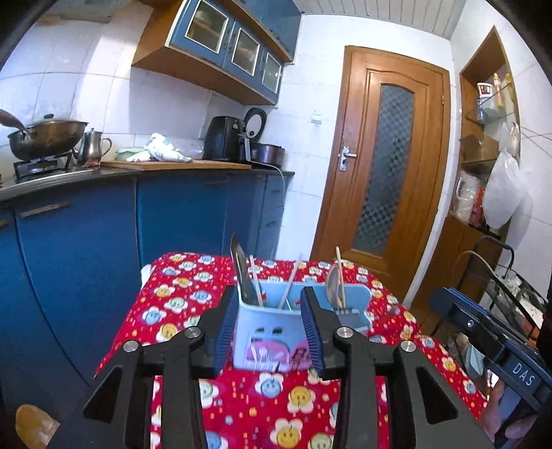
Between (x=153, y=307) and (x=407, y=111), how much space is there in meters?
1.735

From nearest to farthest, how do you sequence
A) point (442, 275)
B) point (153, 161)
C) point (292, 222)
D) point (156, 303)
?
point (156, 303) → point (153, 161) → point (442, 275) → point (292, 222)

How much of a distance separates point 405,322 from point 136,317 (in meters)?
0.524

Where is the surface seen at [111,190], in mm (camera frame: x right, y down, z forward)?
(-427, -122, 443)

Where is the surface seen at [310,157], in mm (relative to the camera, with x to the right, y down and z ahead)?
(295, -595, 1507)

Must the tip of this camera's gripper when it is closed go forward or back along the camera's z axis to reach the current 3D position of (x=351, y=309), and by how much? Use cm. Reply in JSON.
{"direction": "forward", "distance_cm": 10.7}

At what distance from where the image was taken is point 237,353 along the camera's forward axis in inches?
9.60

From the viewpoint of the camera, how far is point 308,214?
1630mm

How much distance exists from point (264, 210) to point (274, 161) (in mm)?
365

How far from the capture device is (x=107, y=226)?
46.1cm

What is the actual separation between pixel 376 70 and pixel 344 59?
10.41 inches

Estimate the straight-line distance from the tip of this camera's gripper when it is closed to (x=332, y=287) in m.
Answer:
0.167

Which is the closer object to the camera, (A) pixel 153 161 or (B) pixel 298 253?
(A) pixel 153 161

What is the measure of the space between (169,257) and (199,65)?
0.953 meters

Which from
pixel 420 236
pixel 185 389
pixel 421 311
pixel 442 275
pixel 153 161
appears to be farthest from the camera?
pixel 420 236

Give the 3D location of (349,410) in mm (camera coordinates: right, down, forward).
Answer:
(22, 49, 42)

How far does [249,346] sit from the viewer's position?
23.1 centimetres

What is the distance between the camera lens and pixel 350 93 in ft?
3.990

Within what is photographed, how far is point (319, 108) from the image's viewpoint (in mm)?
1369

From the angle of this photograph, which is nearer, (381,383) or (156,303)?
(381,383)

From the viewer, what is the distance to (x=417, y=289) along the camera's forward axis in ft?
4.263

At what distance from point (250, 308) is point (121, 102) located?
113.2cm

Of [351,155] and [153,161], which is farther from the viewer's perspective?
[351,155]

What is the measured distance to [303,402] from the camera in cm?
20.4

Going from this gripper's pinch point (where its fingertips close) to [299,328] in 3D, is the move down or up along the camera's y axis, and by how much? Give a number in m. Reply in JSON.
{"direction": "down", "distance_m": 0.070}

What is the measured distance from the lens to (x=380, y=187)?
133.6 cm

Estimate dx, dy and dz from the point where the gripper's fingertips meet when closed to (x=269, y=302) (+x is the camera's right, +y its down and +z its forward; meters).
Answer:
(-0.002, 0.055, 0.149)
